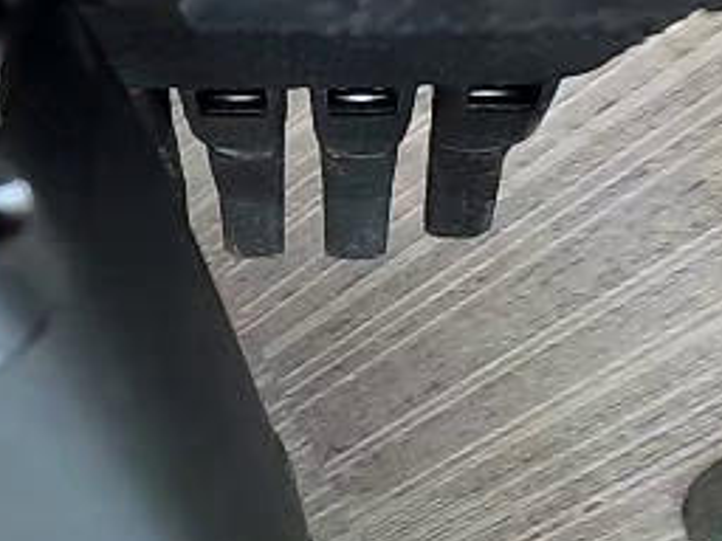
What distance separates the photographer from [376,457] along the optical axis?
27.16 inches

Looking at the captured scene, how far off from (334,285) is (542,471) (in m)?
0.226

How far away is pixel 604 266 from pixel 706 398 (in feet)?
0.381

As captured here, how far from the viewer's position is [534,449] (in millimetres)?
645

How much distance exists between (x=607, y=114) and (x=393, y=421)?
287 millimetres

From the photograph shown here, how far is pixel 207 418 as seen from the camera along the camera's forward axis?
6.9 cm

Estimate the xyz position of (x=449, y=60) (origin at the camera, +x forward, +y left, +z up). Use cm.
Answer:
(10.5, -1.0, 2.5)

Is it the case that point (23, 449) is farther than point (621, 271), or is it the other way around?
point (621, 271)

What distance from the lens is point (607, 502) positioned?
2.045 feet

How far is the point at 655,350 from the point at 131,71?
582 mm

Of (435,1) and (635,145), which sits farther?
(635,145)

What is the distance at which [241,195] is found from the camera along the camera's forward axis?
164mm

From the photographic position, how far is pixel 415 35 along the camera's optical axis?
0.326 ft

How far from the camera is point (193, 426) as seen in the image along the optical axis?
0.221 feet

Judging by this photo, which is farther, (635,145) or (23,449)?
(635,145)

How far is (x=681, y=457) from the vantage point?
610 millimetres

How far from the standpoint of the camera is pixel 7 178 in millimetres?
51

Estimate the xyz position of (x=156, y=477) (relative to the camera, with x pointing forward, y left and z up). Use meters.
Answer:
(0.063, 0.016, -0.016)

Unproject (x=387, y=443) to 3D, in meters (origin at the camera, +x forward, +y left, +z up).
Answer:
(0.687, -0.021, -0.142)

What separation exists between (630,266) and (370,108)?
1.775 feet
